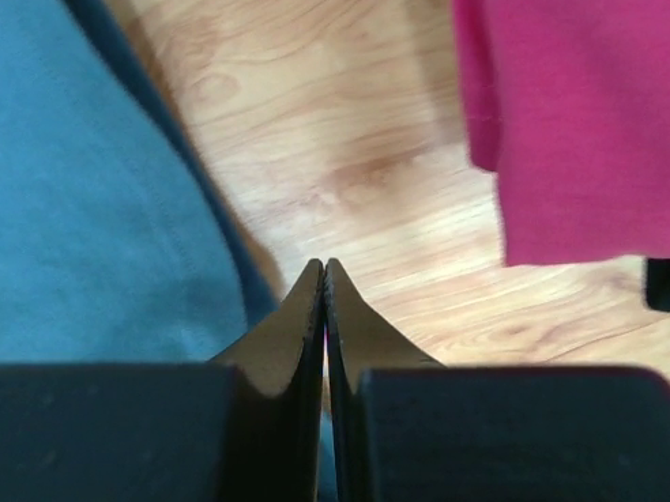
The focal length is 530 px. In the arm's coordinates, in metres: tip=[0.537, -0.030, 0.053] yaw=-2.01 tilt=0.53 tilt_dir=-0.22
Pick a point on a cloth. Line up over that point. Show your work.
Cloth: at (612, 2)
Going straight down, the gripper lands at: (336, 233)
Error right in the image ≈ 0.051 m
Error up in the image ≈ 0.071 m
Image right, in the arm's axes = (cos(yaw), sin(yaw)) = (cos(-2.01), sin(-2.01)) = (-0.425, -0.905)
Image up, in the arm's axes = (-sin(yaw), cos(yaw)) = (0.905, -0.425)
Move = error right * image right + error up * image up = 0.051 * (-0.425, -0.905) + 0.071 * (0.905, -0.425) = (0.043, -0.076) m
Target = tip + move = (0.537, -0.030) + (0.043, -0.076) = (0.580, -0.106) m
Length of the move = sqrt(0.043^2 + (-0.076)^2) = 0.087 m
Lined up before the move (within 0.02 m)? 0.087 >= 0.02, so no
